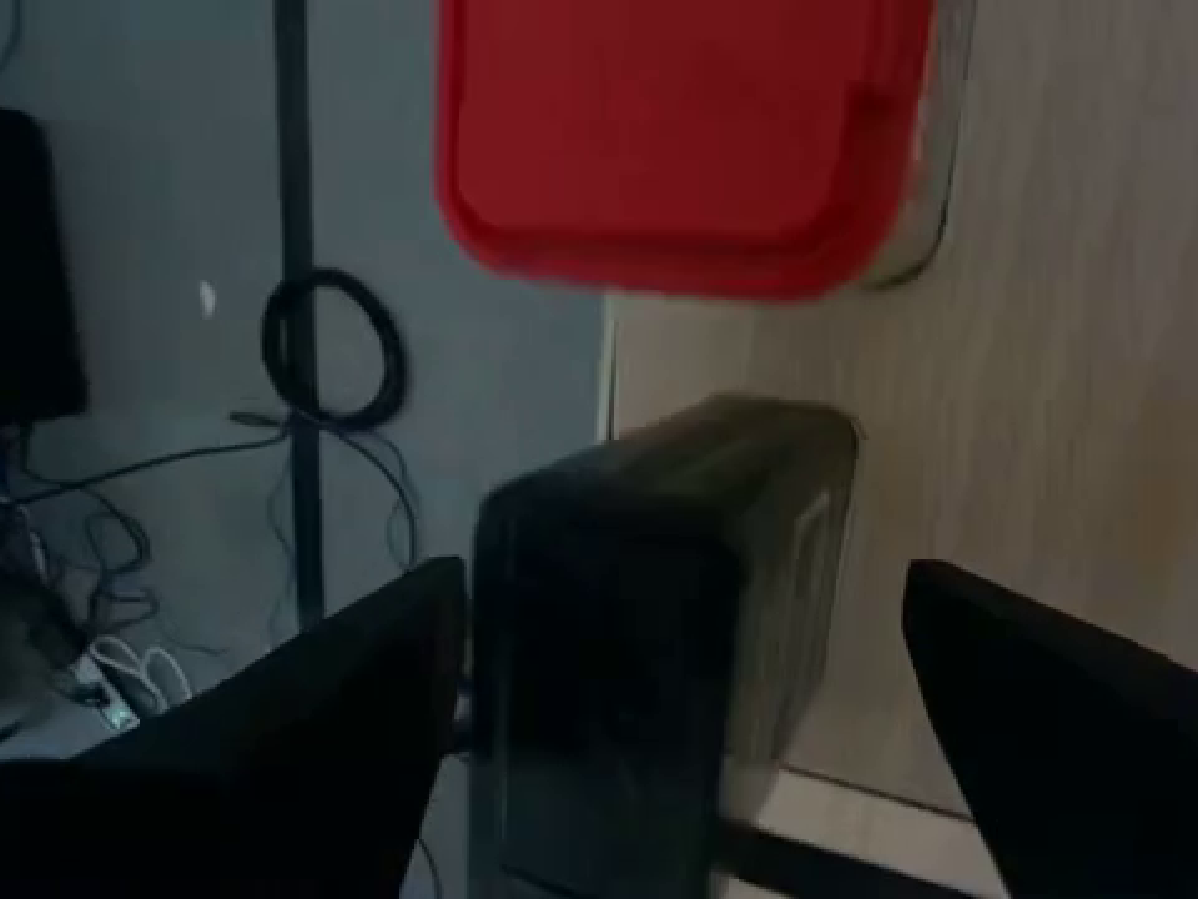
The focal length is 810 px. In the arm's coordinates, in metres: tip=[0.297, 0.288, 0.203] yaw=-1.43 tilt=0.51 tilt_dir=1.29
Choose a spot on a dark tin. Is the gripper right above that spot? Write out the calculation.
Dark tin: pixel (657, 635)
Spot straight below the gripper: (698, 597)
Error right in the image ≈ 0.008 m, ignoring height (the point only appears left of the landing spot because of the viewpoint)
Error up in the image ≈ 0.005 m, ignoring height (the point only appears below the landing spot because of the viewpoint)
Image right, in the arm's axes = (cos(yaw), sin(yaw)) = (cos(-1.43), sin(-1.43)) = (0.140, -0.990)
Image up, in the arm's axes = (-sin(yaw), cos(yaw)) = (0.990, 0.140)
Move = error right · image right + error up · image up = 0.008 · (0.140, -0.990) + 0.005 · (0.990, 0.140) = (0.006, -0.007) m
Goal = tip + move = (0.297, 0.288) + (0.006, -0.007) = (0.303, 0.281) m
Distance to move = √(0.006² + (-0.007)²) = 0.009 m
Lined up (within 0.02 m)? 0.009 < 0.02, so yes
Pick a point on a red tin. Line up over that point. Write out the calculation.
Red tin: pixel (680, 126)
Spot straight below the gripper: (698, 597)
Error right in the image ≈ 0.012 m, ignoring height (the point only appears left of the landing spot because of the viewpoint)
Error up in the image ≈ 0.052 m
Image right, in the arm's axes = (cos(yaw), sin(yaw)) = (cos(-1.43), sin(-1.43)) = (0.140, -0.990)
Image up, in the arm's axes = (-sin(yaw), cos(yaw)) = (0.990, 0.140)
Move = error right · image right + error up · image up = 0.012 · (0.140, -0.990) + 0.052 · (0.990, 0.140) = (0.053, -0.005) m
Goal = tip + move = (0.297, 0.288) + (0.053, -0.005) = (0.350, 0.283) m
Distance to move = √(0.053² + (-0.005)²) = 0.053 m
Lined up before the move (within 0.02 m)? 0.053 ≥ 0.02, so no
